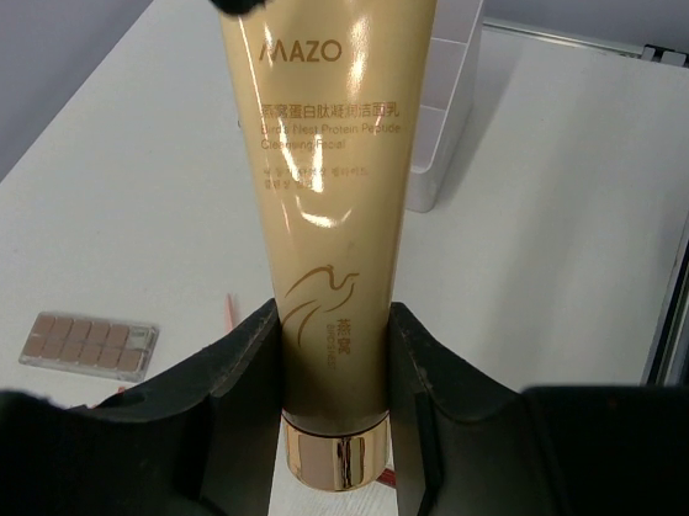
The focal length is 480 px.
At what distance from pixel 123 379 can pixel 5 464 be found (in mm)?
445

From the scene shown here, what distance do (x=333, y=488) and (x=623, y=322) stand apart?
328 mm

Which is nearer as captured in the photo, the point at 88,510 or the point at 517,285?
the point at 88,510

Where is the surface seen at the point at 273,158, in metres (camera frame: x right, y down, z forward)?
(-0.016, -0.022, 0.108)

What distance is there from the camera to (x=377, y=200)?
0.359 feet

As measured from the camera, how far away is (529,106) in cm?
47.2

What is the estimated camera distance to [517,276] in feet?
1.324

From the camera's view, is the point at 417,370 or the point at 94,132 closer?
the point at 417,370

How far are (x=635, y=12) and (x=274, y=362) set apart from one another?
22.19 inches

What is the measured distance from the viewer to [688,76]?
453mm

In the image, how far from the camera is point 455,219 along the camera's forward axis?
17.18 inches

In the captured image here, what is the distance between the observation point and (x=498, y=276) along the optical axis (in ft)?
1.334

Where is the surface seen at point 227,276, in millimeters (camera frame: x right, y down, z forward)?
(-111, 17, 459)

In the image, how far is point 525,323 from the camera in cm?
38.6

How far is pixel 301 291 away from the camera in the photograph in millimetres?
114

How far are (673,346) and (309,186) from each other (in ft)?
1.187

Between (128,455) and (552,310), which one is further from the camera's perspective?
(552,310)
